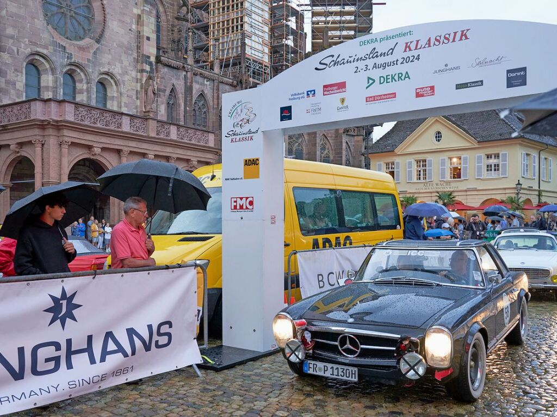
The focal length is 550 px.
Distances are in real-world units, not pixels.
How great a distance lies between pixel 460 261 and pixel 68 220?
461 cm

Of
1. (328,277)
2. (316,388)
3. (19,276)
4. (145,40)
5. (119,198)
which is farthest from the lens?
(145,40)

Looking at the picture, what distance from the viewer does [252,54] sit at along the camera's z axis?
49625 millimetres

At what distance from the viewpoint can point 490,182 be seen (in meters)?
44.1

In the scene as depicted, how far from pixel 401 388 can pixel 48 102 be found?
884 inches

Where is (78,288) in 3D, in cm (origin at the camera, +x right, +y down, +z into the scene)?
(-184, 74, 506)

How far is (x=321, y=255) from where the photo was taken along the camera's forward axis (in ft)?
30.9

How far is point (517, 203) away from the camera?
4062 cm

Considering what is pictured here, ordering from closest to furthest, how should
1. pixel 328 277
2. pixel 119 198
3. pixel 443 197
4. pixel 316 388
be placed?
pixel 316 388 < pixel 119 198 < pixel 328 277 < pixel 443 197

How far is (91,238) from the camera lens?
25.9m

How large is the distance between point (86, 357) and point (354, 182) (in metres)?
7.28

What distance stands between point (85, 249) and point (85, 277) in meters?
7.35

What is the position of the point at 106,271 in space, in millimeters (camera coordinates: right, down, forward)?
(-1649, 604, 5285)

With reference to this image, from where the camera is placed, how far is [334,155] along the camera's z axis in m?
55.4

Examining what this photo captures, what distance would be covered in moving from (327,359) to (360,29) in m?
61.5

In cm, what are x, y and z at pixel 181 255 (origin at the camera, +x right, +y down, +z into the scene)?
(-137, 67, 778)

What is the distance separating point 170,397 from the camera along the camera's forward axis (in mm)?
5508

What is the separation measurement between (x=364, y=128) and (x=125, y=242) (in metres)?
60.2

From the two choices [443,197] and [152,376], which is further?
[443,197]

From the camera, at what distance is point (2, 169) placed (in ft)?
81.9

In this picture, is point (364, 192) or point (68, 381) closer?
point (68, 381)

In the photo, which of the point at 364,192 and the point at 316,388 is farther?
the point at 364,192

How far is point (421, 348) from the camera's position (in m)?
4.85
